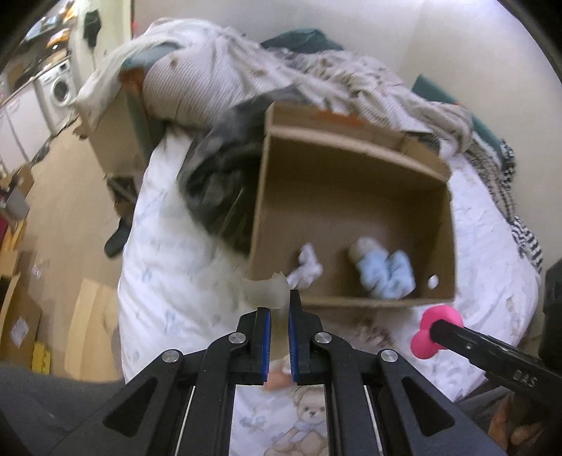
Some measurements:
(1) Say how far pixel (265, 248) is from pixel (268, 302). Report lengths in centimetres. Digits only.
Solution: 18.2
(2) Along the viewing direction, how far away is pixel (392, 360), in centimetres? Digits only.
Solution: 6.1
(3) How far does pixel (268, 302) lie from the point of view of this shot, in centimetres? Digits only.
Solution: 12.1
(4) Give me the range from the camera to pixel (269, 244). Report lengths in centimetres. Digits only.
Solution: 30.4
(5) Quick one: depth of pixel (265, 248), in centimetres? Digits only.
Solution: 30.1
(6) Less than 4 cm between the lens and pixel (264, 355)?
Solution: Nope.
